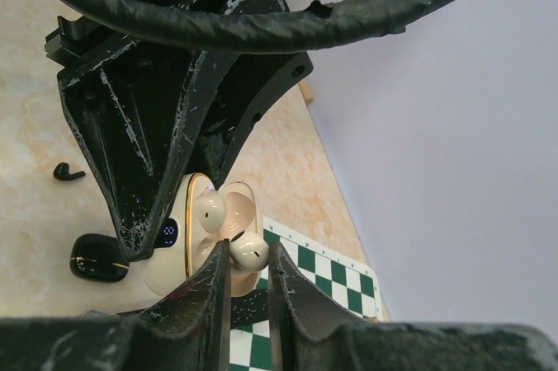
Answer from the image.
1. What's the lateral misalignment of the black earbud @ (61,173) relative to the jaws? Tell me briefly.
Something like 0.192 metres left.
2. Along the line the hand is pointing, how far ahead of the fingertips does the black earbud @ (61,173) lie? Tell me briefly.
Still 0.165 metres.
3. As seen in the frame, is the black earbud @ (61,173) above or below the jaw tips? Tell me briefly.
In the frame, the black earbud @ (61,173) is above the jaw tips.
